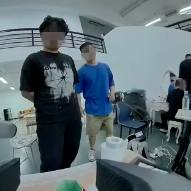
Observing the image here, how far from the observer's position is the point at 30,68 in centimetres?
51.2

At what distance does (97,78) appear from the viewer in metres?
1.26

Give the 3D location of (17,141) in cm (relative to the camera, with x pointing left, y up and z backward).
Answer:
(93.0, -56.5, -77.7)

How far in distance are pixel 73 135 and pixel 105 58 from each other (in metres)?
3.74

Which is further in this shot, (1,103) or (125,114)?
(1,103)

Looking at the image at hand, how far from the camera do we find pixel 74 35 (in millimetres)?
3352

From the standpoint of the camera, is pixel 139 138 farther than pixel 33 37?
No

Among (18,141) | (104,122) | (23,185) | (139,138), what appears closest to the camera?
(23,185)

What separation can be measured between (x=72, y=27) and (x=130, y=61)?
2447mm

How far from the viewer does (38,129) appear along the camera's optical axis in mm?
505

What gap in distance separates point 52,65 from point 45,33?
9.75 inches

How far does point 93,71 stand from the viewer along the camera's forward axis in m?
1.26

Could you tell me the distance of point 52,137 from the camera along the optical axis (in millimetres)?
513

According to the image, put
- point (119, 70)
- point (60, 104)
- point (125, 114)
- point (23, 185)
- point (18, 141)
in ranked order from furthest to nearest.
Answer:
point (119, 70)
point (125, 114)
point (18, 141)
point (60, 104)
point (23, 185)

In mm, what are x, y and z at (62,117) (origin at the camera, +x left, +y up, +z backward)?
(215, -147, -574)

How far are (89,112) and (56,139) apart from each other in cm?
78.2

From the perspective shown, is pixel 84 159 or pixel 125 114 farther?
pixel 125 114

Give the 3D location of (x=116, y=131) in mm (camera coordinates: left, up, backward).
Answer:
(-574, -905, -2435)

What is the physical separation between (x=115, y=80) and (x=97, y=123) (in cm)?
259.9

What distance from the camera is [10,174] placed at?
0.03m

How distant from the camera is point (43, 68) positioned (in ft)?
1.79

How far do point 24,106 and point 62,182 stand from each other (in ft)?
19.19

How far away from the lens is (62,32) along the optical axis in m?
0.59
